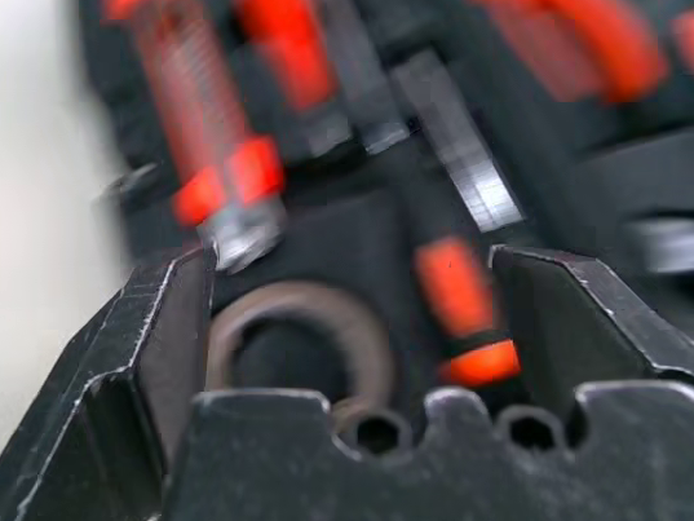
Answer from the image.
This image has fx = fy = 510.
[request] Give me the range from the camera to the tape near (300, 323). (Unit: centimeters) Roughly is fine. Don't use digits.
[reply] Sixteen centimetres.
[request] the depth at point (465, 31) in centimeters? Roughly is fine. Don't use digits.
[reply] Twenty centimetres.
[request] need distance point (571, 367) to the tape near (300, 323)
(Unit: centimeters) Roughly is fine. Don't use digits.
[reply] Nine centimetres.
[request] What's the z-distance of point (133, 31) from the camera in centimeters? Roughly is fine. Don't use digits.
[reply] Nineteen centimetres.
[request] How do point (294, 54) and point (297, 356) compare, which is closer to the camera?
[reply] Point (297, 356).
